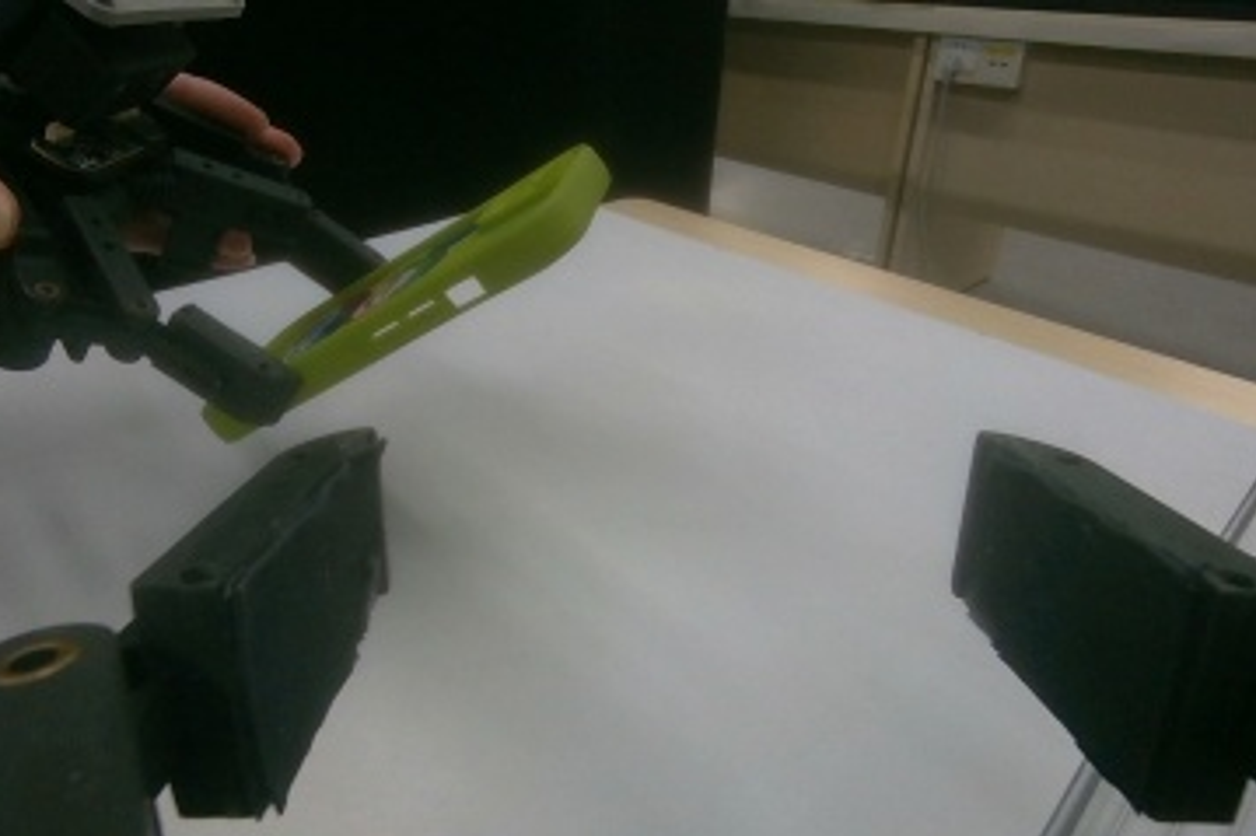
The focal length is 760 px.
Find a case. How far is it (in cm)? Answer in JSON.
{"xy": [442, 264], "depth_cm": 22.3}
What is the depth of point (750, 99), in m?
1.91
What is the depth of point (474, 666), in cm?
24.1
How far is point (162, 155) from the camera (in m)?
0.26
